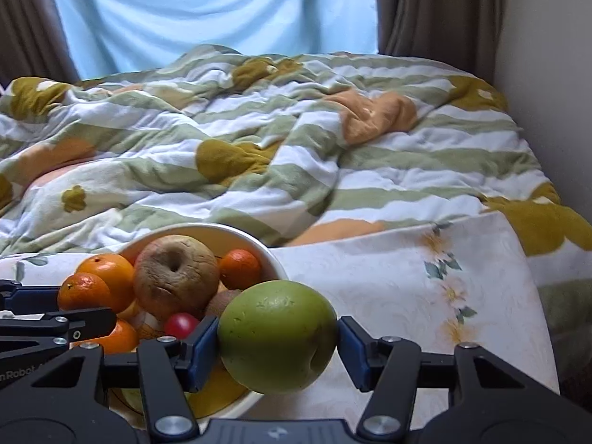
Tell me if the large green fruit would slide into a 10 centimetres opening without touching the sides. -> yes
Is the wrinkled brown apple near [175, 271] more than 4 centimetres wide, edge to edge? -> yes
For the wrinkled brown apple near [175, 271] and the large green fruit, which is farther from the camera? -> It's the wrinkled brown apple.
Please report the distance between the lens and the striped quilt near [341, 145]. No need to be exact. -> The striped quilt sits about 70 centimetres away.
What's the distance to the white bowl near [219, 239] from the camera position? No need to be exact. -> Its depth is about 31 centimetres.
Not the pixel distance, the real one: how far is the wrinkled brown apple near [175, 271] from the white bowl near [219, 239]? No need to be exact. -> Around 7 centimetres.
